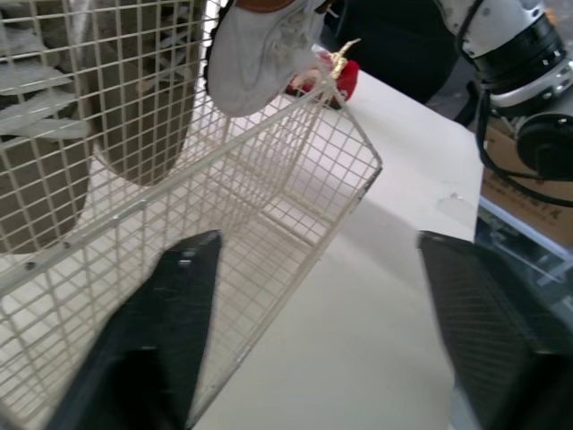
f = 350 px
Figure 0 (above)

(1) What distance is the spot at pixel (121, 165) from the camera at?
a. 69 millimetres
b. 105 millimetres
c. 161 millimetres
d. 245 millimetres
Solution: d
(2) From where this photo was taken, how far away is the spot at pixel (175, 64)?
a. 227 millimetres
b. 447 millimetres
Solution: a
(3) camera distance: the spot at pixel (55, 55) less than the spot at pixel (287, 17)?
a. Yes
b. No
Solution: a
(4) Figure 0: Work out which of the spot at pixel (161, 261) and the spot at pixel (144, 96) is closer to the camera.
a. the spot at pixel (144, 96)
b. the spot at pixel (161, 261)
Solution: b
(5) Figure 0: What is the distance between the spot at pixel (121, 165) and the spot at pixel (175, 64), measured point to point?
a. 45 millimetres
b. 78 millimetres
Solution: b
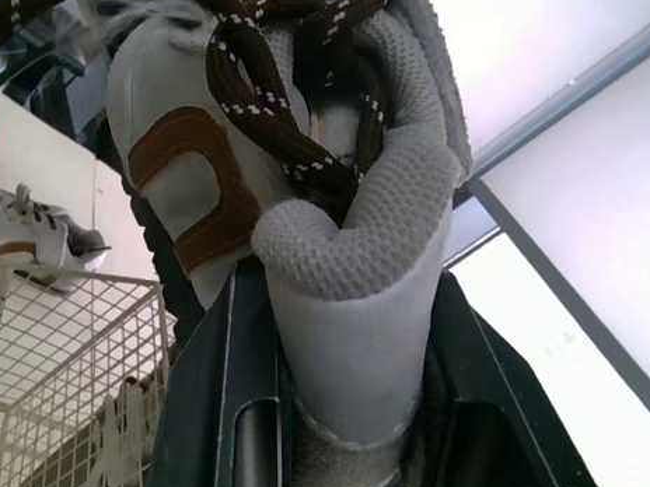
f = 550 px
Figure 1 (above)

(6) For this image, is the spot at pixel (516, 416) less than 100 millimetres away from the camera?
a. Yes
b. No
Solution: a
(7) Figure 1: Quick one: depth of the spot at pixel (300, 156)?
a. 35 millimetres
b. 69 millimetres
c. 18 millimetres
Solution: b
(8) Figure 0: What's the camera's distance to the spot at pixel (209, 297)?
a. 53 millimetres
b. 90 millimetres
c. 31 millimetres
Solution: b
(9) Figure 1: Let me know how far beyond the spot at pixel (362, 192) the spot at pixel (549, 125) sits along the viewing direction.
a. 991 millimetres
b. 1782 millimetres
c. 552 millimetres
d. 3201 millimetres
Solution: a
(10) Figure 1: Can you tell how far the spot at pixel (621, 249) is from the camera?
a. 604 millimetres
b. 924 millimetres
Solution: b
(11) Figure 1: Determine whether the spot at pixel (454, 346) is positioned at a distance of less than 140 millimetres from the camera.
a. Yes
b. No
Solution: a
